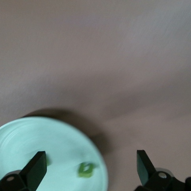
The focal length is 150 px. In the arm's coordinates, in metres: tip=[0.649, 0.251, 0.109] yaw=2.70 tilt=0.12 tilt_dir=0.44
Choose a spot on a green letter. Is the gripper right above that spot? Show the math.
Green letter: pixel (86, 170)
Where the gripper would land: (100, 116)
Error right in the picture ≈ -0.026 m
Error up in the picture ≈ -0.103 m
Picture right, in the arm's axes = (cos(yaw), sin(yaw)) = (cos(2.70), sin(2.70)) = (-0.904, 0.427)
Picture up, in the arm's axes = (-sin(yaw), cos(yaw)) = (-0.427, -0.904)
Move = error right × picture right + error up × picture up = -0.026 × (-0.904, 0.427) + (-0.103) × (-0.427, -0.904) = (0.067, 0.082) m
Target = tip + move = (0.649, 0.251) + (0.067, 0.082) = (0.716, 0.333) m
Distance to move = √(0.067² + 0.082²) = 0.106 m
Lined up (within 0.02 m)? 0.106 ≥ 0.02, so no
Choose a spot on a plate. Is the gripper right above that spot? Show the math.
Plate: pixel (21, 143)
Where the gripper would land: (100, 116)
Error right in the picture ≈ -0.149 m
Error up in the picture ≈ -0.053 m
Picture right, in the arm's axes = (cos(yaw), sin(yaw)) = (cos(2.70), sin(2.70)) = (-0.904, 0.427)
Picture up, in the arm's axes = (-sin(yaw), cos(yaw)) = (-0.427, -0.904)
Move = error right × picture right + error up × picture up = -0.149 × (-0.904, 0.427) + (-0.053) × (-0.427, -0.904) = (0.157, -0.016) m
Target = tip + move = (0.649, 0.251) + (0.157, -0.016) = (0.806, 0.235) m
Distance to move = √(0.157² + (-0.016)²) = 0.158 m
Lined up (within 0.02 m)? 0.158 ≥ 0.02, so no
